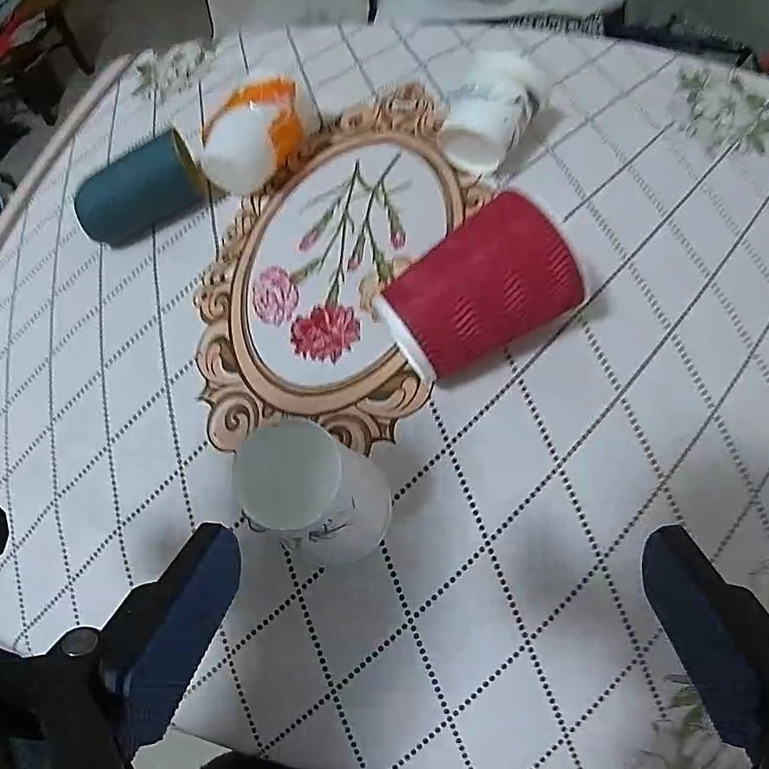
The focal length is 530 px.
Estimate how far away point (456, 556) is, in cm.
30.0
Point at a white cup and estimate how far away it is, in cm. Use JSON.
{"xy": [503, 92], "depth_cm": 37.0}
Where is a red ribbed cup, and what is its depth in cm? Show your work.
Location: (503, 272)
Edge pixels: (392, 333), (563, 236)
Size in pixels = √((563 - 392)² + (333 - 236)²) = 197 px
Physical size ≈ 11.0 cm
Distance from the camera = focal length × physical size / size in pixels = 530 × 11.0 / 197 = 29.6 cm
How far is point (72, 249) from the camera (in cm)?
41.2
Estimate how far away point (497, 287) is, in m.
0.291
